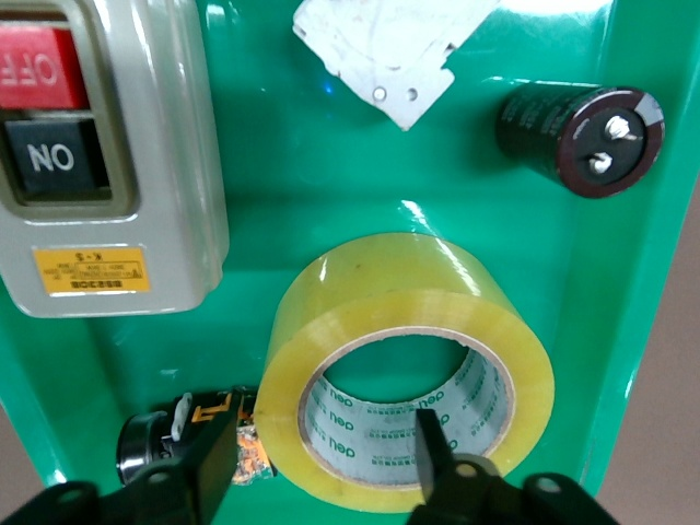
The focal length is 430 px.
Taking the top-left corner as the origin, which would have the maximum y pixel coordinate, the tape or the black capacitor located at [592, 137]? the tape
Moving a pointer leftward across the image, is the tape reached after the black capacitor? yes
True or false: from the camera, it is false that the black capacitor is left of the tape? true
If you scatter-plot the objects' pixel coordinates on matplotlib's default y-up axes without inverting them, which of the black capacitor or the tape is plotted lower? the black capacitor
